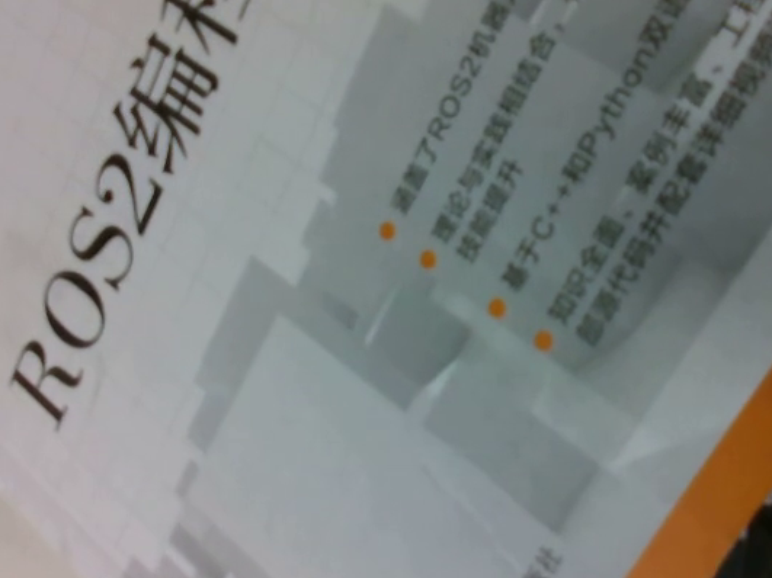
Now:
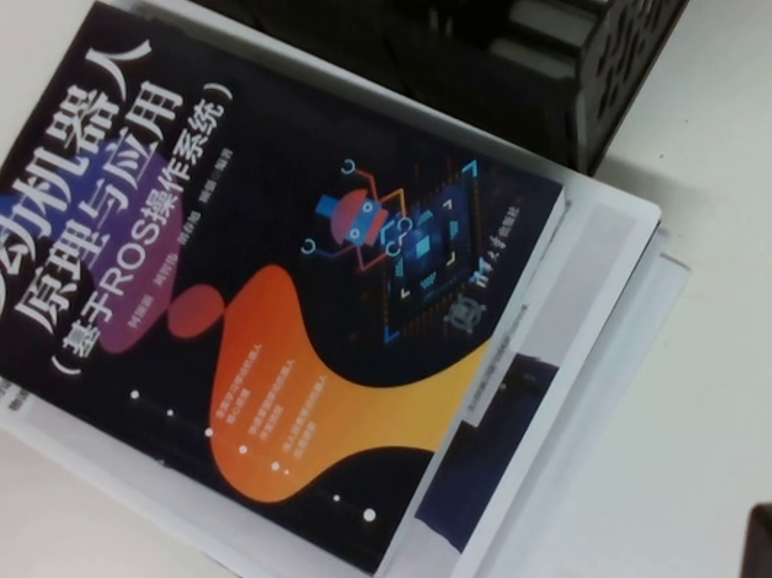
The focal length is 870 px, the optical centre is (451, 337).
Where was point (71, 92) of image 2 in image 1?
out of view
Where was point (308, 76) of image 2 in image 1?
out of view
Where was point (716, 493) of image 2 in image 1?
out of view
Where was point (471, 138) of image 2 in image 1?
out of view
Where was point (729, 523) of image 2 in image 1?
out of view
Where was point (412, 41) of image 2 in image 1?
out of view
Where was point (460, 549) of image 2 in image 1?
out of view
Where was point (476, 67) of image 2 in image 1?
out of view
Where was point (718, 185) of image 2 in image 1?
out of view
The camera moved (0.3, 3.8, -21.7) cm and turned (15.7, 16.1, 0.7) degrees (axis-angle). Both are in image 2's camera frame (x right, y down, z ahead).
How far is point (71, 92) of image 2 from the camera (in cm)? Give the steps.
In image 1: out of view, so can't triangulate
Depth ≈ 41.5 cm
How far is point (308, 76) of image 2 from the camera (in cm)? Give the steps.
In image 1: out of view, so can't triangulate
Depth ≈ 40.8 cm
